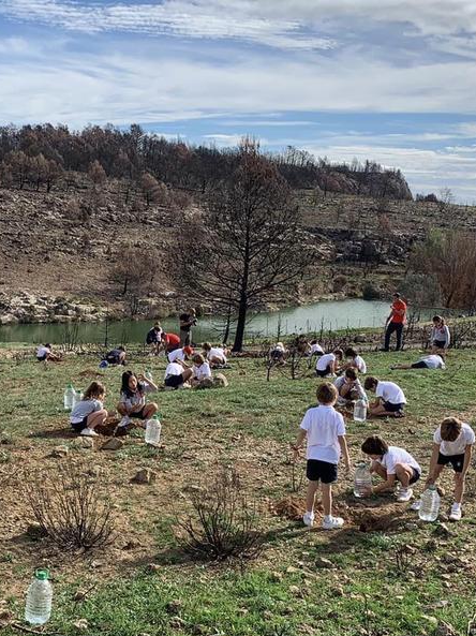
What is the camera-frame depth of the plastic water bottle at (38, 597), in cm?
506.2
